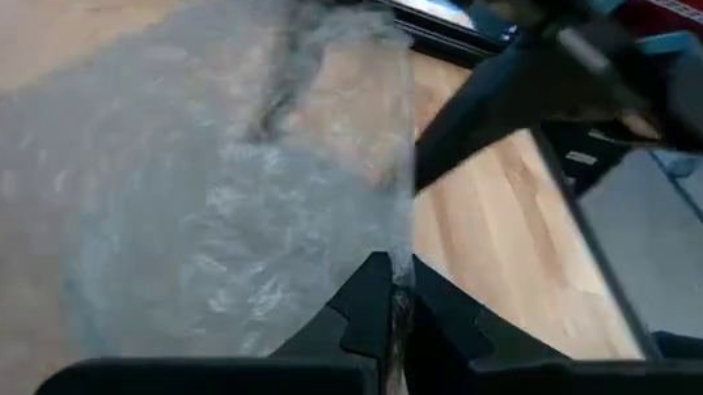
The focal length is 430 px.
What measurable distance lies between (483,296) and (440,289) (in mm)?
225

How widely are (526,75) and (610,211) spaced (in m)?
2.341

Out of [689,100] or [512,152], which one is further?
[512,152]

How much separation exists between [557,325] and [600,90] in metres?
0.222

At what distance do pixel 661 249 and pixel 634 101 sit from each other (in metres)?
2.415

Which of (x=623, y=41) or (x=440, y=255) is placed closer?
(x=623, y=41)

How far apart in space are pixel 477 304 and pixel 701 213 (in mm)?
3100

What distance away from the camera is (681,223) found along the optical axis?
230.3 cm

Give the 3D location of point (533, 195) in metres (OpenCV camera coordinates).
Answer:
(0.173, -0.002, 0.401)

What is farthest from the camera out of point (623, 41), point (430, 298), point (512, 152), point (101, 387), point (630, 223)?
point (630, 223)

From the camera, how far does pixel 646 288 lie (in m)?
1.777

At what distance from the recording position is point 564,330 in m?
0.294

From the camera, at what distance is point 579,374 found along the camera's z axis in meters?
0.034

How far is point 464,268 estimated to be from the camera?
0.299m

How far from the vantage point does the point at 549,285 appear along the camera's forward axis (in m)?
0.320

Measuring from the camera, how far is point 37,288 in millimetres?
182

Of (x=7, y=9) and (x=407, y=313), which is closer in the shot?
(x=407, y=313)

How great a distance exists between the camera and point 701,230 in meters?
2.329

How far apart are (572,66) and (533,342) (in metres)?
0.095

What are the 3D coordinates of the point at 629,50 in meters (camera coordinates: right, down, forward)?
(0.082, -0.044, 0.124)

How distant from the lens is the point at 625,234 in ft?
6.599

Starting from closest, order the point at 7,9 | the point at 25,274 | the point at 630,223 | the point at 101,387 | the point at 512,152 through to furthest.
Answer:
the point at 101,387 → the point at 25,274 → the point at 7,9 → the point at 512,152 → the point at 630,223

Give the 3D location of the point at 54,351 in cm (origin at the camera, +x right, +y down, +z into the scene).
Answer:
(-12.1, 6.2, 17.1)
